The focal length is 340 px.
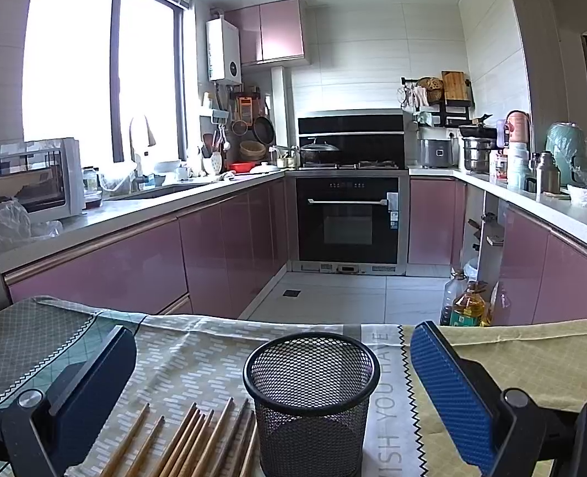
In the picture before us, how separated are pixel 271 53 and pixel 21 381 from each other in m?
2.813

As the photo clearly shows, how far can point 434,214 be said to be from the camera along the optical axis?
225.5 cm

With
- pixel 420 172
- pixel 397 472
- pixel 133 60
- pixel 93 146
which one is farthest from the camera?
pixel 420 172

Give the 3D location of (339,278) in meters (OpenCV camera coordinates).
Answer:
(0.340, 0.293, 2.488)

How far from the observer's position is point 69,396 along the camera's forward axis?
0.064 meters

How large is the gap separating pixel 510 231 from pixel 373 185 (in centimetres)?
126.8

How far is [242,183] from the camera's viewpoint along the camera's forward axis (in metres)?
1.739

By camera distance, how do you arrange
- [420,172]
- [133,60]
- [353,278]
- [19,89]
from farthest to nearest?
[353,278]
[420,172]
[133,60]
[19,89]

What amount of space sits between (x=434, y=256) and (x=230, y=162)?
1.729 m

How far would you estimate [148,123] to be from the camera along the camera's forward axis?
1.429 m

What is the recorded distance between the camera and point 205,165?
7.771 feet

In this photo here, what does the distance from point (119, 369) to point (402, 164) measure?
2727 mm

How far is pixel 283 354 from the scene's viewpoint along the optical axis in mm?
238

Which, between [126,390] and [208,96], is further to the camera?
[208,96]

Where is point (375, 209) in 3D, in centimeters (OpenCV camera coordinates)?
(58.1, -20.5, 235.9)

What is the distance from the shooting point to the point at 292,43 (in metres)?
2.450

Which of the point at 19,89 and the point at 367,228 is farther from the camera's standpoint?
the point at 367,228

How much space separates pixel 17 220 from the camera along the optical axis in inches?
22.10

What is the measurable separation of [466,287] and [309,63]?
87.52 inches

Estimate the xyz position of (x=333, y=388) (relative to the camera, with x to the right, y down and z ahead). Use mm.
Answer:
(30, 109, 229)

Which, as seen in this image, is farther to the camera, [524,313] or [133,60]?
[133,60]

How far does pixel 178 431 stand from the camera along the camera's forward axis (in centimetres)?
25.5

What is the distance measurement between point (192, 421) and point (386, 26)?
10.128 feet
